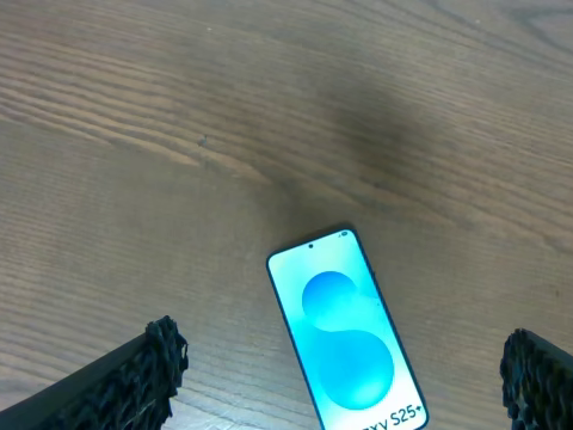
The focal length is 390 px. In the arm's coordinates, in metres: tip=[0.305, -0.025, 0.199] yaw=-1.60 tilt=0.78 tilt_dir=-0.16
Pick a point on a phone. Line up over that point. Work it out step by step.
Phone: pixel (365, 392)
Going straight down, the gripper lands at: (305, 345)
Offset right in the picture ≈ 0.044 m
Offset up in the picture ≈ -0.032 m
Picture right, in the arm's axes = (cos(yaw), sin(yaw)) = (cos(-1.60), sin(-1.60)) = (-0.029, -1.000)
Picture up, in the arm's axes = (-sin(yaw), cos(yaw)) = (1.000, -0.029)
Move = offset right · picture right + offset up · picture up = 0.044 · (-0.029, -1.000) + (-0.032) · (1.000, -0.029) = (-0.033, -0.043) m
Goal = tip + move = (0.305, -0.025) + (-0.033, -0.043) = (0.272, -0.068) m
Distance to move = √((-0.033)² + (-0.043)²) = 0.054 m
Lined up before the move (within 0.02 m)? 0.054 ≥ 0.02, so no
